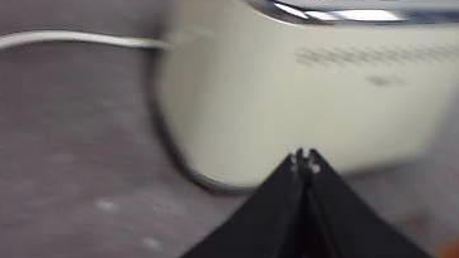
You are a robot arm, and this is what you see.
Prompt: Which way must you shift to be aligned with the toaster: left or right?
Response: Going by the photo, right.

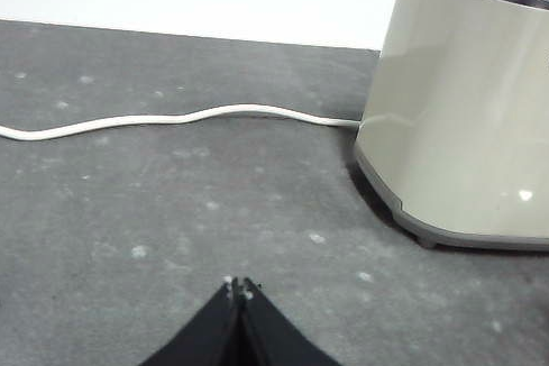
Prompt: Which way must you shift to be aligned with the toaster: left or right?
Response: Going by the photo, right.

